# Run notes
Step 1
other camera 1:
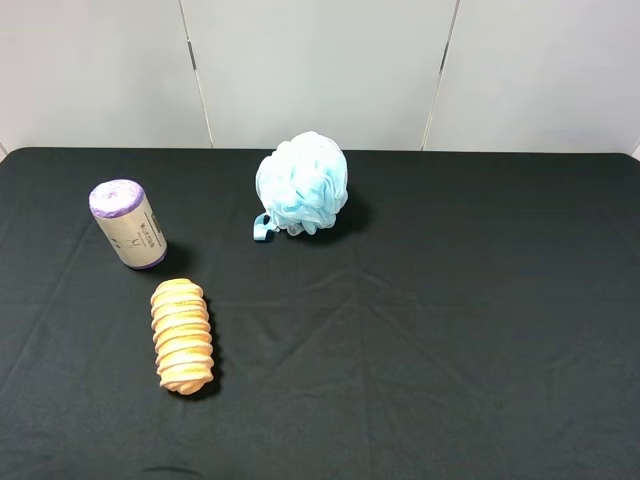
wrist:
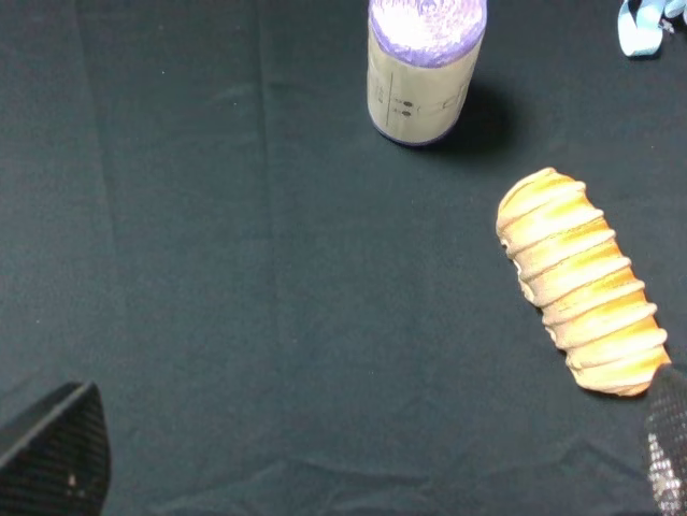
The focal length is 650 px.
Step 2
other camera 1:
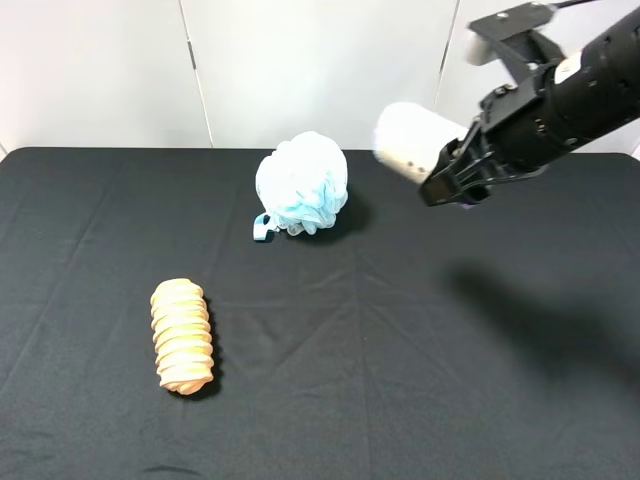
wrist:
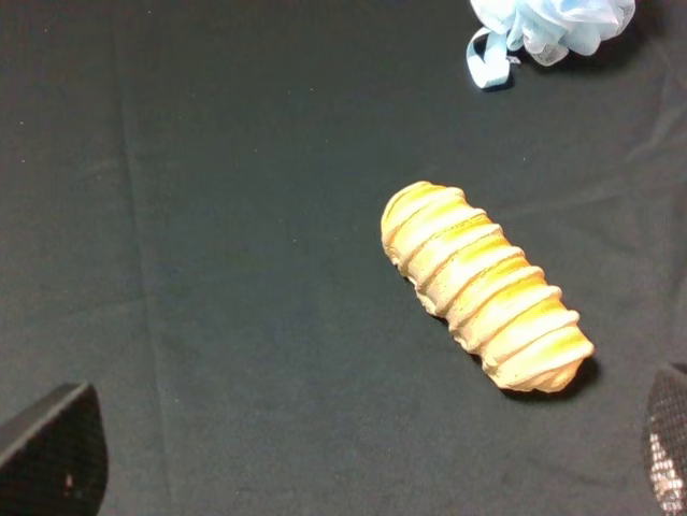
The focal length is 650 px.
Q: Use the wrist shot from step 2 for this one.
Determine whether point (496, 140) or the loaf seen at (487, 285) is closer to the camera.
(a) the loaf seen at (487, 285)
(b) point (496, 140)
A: a
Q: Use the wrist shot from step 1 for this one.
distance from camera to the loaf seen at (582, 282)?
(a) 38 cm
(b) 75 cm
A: a
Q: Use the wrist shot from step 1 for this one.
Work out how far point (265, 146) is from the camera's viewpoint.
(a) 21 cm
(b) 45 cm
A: b
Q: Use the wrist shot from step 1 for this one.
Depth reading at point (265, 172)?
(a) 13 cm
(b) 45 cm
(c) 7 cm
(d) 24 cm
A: b
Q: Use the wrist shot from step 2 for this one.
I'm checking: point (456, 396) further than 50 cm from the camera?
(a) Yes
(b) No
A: b
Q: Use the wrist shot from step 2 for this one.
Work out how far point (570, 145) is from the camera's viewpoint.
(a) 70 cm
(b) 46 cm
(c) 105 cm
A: b
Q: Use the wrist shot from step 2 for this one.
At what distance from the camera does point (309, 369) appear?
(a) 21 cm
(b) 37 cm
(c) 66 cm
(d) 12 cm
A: b
